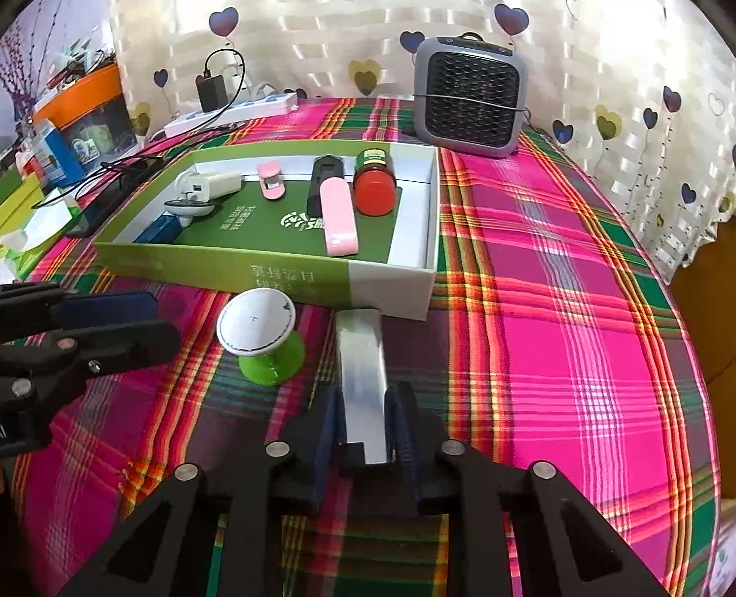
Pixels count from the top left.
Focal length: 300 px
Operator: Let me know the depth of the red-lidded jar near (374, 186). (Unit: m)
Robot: 0.187
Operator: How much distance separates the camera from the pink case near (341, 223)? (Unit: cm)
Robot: 16.7
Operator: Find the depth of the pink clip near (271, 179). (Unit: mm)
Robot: 215
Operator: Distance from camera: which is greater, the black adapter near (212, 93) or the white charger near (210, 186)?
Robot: black adapter
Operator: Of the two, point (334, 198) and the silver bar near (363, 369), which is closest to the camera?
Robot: silver bar near (363, 369)
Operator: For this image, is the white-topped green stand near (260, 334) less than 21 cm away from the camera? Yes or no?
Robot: yes
